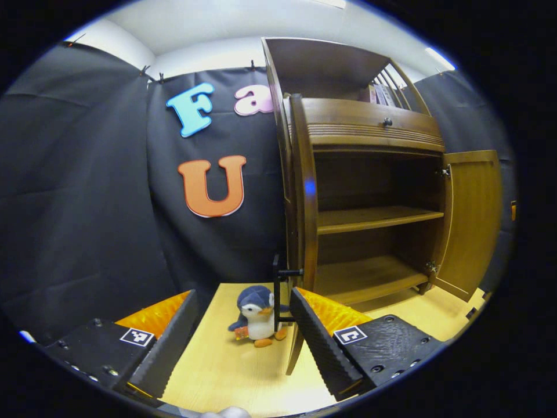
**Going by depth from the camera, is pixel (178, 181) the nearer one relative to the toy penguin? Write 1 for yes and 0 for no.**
0

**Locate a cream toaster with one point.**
Not in view.

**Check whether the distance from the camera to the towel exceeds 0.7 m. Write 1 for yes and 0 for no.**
Not found.

